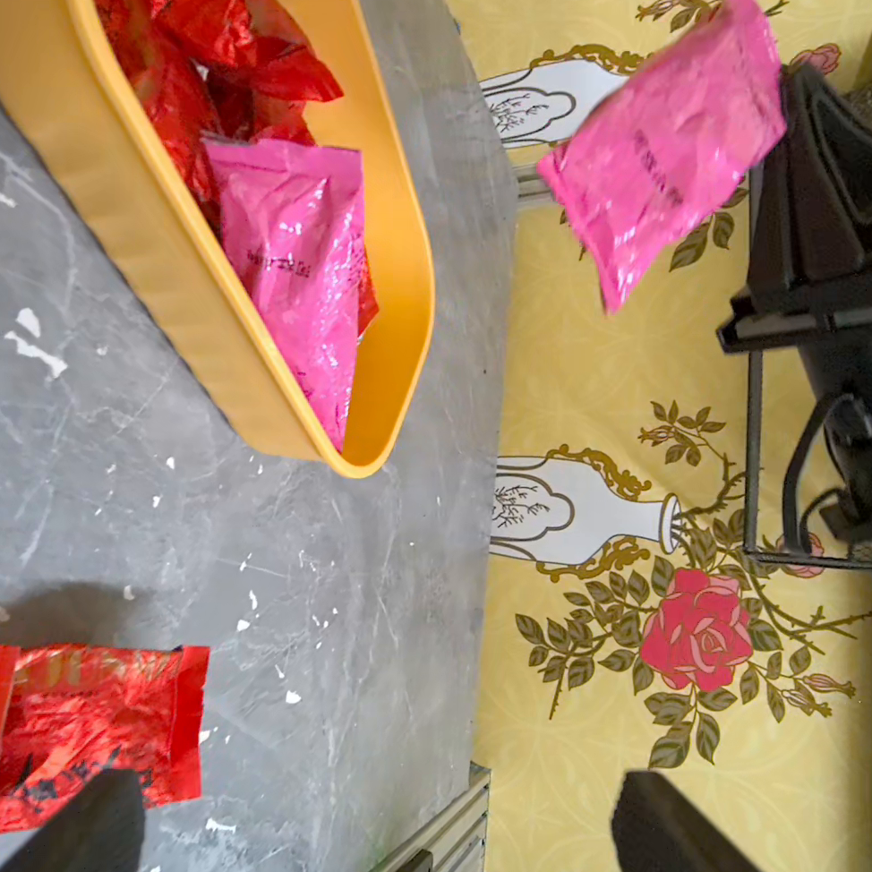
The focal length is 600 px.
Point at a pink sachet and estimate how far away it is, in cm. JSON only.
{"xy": [665, 147], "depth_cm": 20.6}
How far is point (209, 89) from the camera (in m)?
0.240
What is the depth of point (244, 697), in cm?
32.3
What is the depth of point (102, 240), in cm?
22.6
